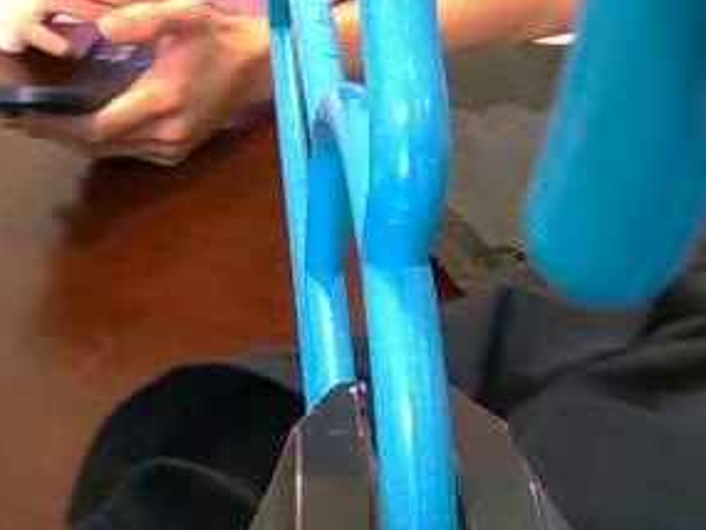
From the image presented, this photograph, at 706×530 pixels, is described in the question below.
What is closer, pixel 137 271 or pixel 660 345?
pixel 660 345

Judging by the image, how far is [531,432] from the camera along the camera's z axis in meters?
0.256

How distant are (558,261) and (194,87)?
0.437 meters

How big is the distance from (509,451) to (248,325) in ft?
1.051

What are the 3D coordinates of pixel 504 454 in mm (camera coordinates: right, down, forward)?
(13, 16, 86)

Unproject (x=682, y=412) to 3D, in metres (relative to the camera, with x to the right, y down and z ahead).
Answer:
(0.084, 0.037, 0.258)

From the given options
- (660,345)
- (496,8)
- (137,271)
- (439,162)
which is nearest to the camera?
(439,162)

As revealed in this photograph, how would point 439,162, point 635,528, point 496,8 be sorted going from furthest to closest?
point 496,8, point 635,528, point 439,162

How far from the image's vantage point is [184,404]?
0.259 metres

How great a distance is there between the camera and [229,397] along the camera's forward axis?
0.258m

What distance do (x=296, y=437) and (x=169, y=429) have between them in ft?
0.591

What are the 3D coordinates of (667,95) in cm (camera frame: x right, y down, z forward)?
(2.3, -1.2, 7.3)

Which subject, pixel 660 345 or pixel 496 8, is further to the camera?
pixel 496 8

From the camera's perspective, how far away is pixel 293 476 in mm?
85

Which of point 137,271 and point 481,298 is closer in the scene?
point 481,298

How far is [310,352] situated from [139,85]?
37.3 centimetres

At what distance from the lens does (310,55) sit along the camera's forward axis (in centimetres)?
12.3

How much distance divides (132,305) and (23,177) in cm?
15.7

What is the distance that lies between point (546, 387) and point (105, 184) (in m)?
0.307

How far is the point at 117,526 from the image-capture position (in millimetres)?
268

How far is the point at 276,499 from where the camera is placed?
0.270 ft

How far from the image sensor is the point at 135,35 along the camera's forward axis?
0.470 m

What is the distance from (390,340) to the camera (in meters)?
0.083
